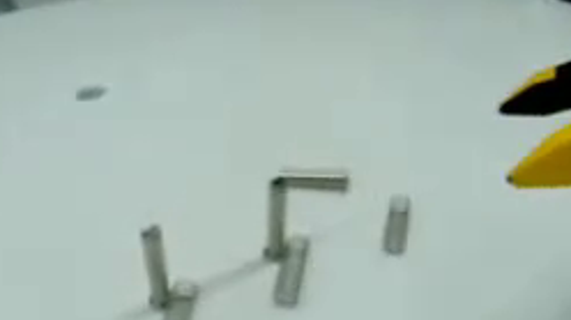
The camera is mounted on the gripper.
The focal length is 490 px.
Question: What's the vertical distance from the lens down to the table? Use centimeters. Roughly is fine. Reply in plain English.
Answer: The camera is at 23 cm.

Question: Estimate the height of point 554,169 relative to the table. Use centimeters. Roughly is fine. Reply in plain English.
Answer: It's 11 cm up.

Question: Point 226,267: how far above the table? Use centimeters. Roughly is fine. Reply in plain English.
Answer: It's 0 cm up.

